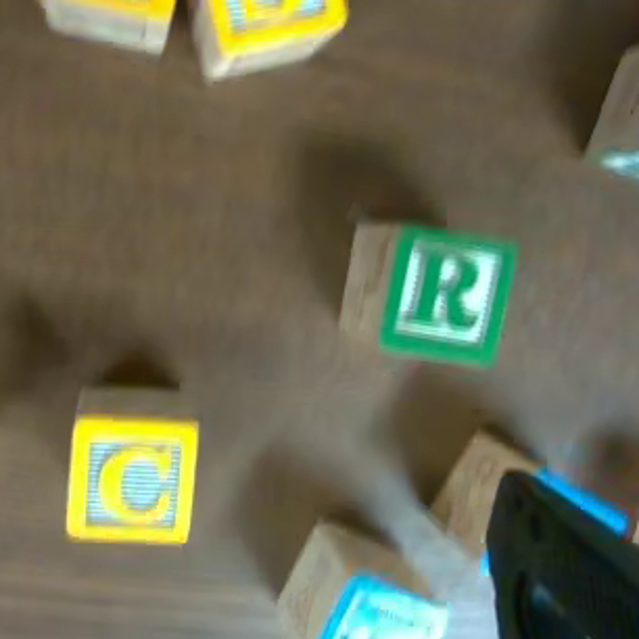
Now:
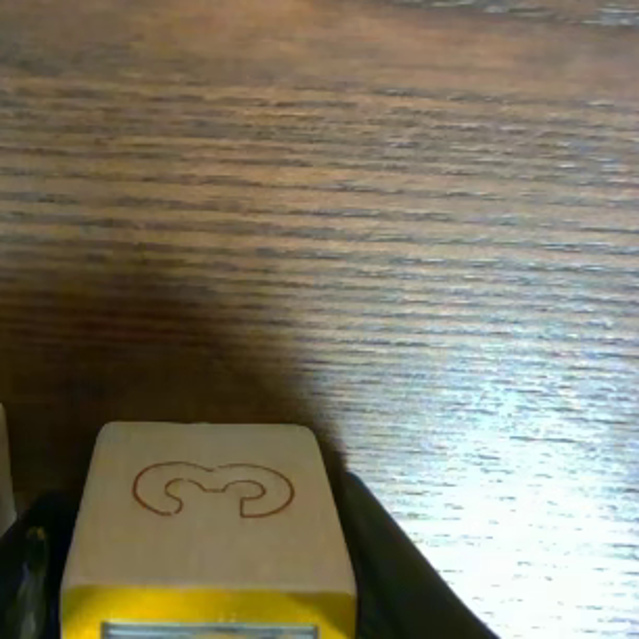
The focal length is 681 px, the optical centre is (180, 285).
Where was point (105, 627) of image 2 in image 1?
moved
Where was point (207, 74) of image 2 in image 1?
out of view
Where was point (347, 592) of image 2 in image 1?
on the gripper
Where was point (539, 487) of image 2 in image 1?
out of view
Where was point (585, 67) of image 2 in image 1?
out of view
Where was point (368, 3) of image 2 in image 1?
out of view
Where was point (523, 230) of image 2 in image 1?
out of view
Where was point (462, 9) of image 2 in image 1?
out of view
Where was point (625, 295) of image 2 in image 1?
out of view
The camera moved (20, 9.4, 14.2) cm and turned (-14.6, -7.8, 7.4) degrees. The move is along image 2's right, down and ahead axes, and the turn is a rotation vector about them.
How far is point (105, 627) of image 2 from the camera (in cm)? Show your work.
Same point in image 1: it moved, so can't triangulate
Depth by eye ≈ 7.0 cm
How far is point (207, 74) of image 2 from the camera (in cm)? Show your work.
Same point in image 1: out of view, so can't triangulate
Depth by eye ≈ 7.8 cm
